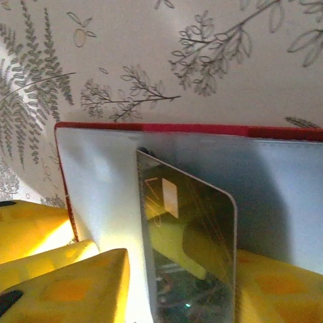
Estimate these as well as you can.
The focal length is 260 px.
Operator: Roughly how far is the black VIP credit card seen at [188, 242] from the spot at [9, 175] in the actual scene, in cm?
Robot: 18
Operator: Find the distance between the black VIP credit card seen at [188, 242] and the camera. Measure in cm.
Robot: 9
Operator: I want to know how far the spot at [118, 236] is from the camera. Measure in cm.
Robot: 13
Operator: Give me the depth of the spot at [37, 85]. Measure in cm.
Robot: 15
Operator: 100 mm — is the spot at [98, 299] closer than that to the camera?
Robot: Yes.
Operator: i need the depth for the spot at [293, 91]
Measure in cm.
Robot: 7
